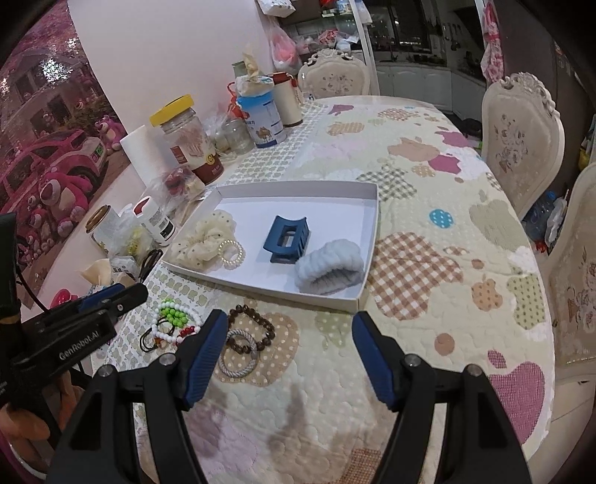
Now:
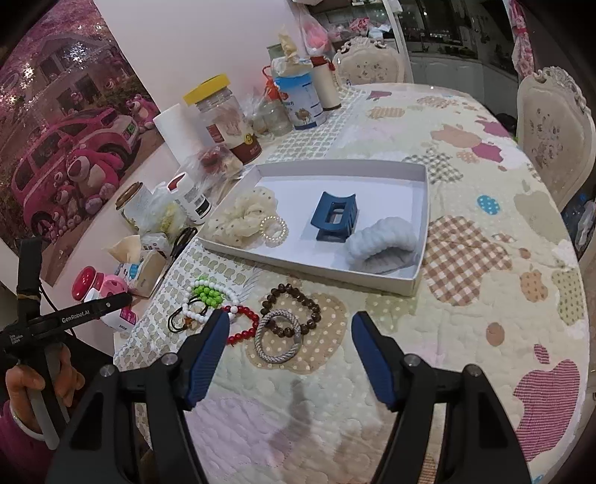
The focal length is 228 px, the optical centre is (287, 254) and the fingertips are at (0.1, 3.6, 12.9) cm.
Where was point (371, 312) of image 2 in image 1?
[321, 329]
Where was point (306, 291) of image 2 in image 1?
[261, 311]
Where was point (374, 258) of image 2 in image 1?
[322, 279]
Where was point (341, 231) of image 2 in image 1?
[291, 253]
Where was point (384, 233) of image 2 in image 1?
[330, 256]
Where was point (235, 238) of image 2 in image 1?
[196, 262]
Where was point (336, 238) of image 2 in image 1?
[288, 260]
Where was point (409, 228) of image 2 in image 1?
[355, 250]
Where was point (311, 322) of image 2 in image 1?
[266, 339]
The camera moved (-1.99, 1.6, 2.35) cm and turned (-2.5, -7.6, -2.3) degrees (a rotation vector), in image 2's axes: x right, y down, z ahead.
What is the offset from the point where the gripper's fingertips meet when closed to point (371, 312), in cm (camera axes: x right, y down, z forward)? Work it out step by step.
Match in image 1: (321, 329)
Lens distortion: too large to triangulate
Depth by eye ≈ 22.1 cm
Right of the camera ≈ 8.7 cm
Down from the camera ≈ 6.0 cm
From the fingertips = (right, down, depth) - fingertips = (8.7, 6.0, 22.1) - (0.1, 3.6, 12.9) = (8.6, 2.4, 9.2) cm
Is that point where the fingertips would close? no
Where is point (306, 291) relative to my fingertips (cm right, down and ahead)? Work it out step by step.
Match in image 1: (261, 311)
Lens distortion: small
Without the rotation = (261, 311) rotated by (2.5, 7.6, 2.3) degrees = (289, 300)
Disparity in x = 289 - 306 = -17 px
Pixels from centre = 289 - 287 = 2 px
Depth = (focal length * move right - pixels from centre * move ahead) / disparity = (228 * (-1.99) - 2 * 2.35) / (-17) = (-453.72 - 4.7) / (-17) = -458.42 / (-17) = 27.0 cm
Right of the camera = (x - centre x) * depth / focal length = (306 - 287) * 27.0 / 228 = 2.2 cm
Down from the camera = (y - centre y) * depth / focal length = (291 - 254) * 27.0 / 228 = 4.4 cm
From the fingertips = (right, down, depth) - fingertips = (2.2, 4.4, 27.0) - (0.1, 3.6, 12.9) = (2.1, 0.8, 14.1) cm
Is that point where the fingertips would close? no
